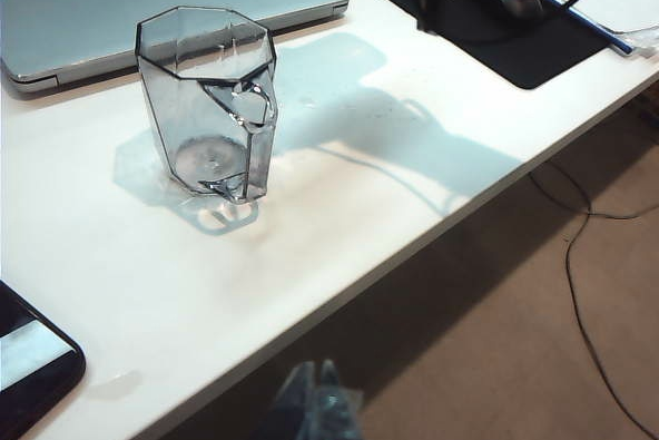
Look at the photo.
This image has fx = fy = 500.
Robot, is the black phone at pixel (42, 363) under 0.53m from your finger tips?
Yes.
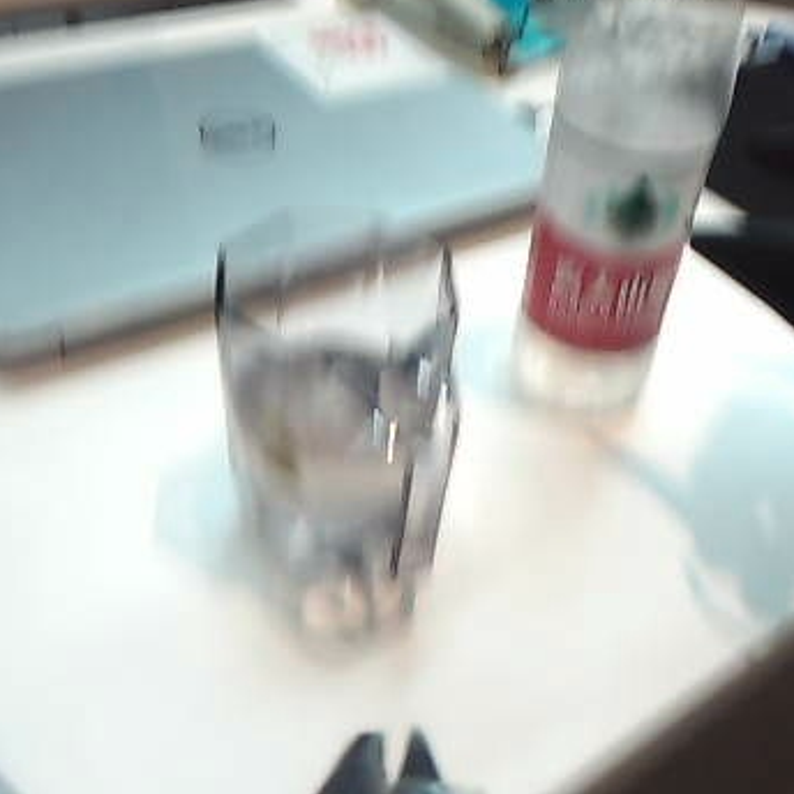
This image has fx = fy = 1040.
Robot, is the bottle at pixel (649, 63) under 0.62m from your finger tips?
Yes.
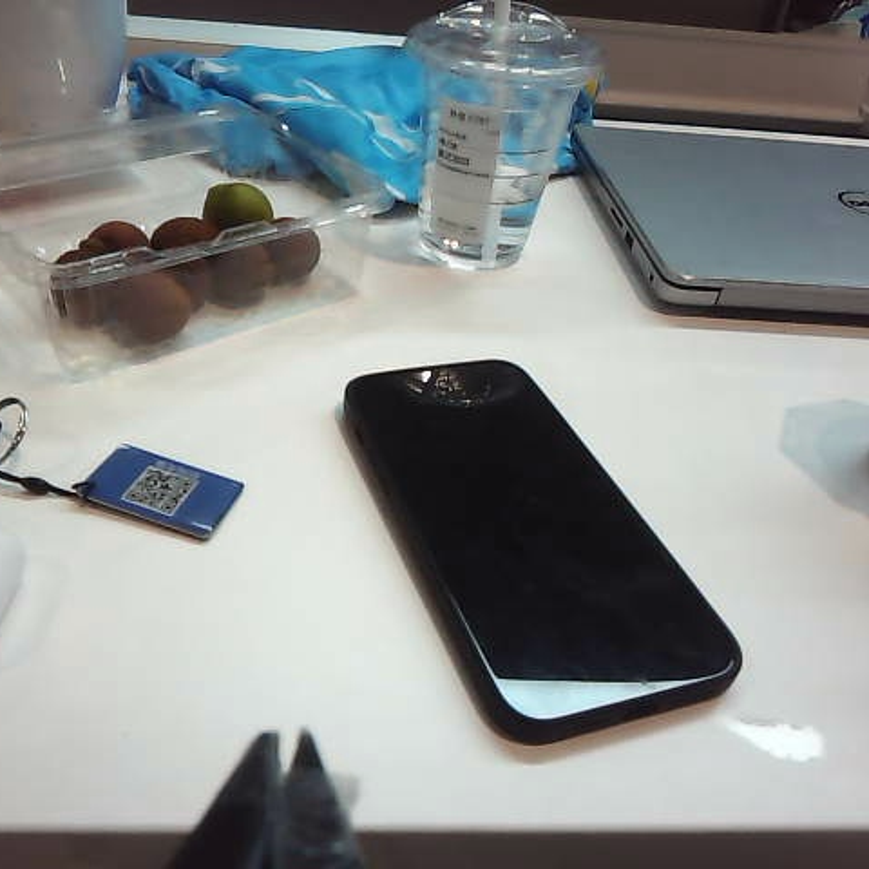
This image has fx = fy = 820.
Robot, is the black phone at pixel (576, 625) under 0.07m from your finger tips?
No.
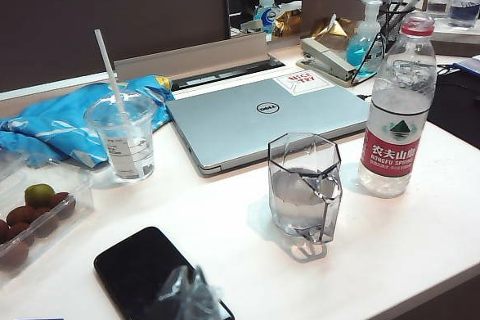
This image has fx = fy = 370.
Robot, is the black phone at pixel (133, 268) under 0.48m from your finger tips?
Yes.
